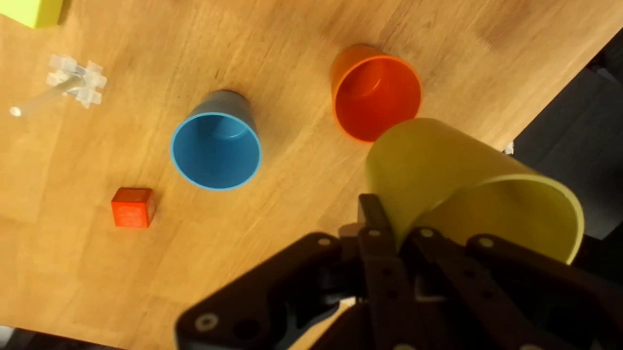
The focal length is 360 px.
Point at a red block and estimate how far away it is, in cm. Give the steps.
Location: (133, 208)
Opposite edges: (132, 187), (132, 228)
Size in pixels = 228 - 187 = 41 px
Actual size: about 4.7 cm
Distance from the camera = focal length * actual size / size in pixels = 360 * 4.7 / 41 = 41.3 cm
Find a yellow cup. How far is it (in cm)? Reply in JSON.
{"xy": [438, 160], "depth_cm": 14.9}
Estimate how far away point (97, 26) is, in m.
0.320
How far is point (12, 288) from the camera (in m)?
0.485
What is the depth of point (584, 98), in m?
0.692
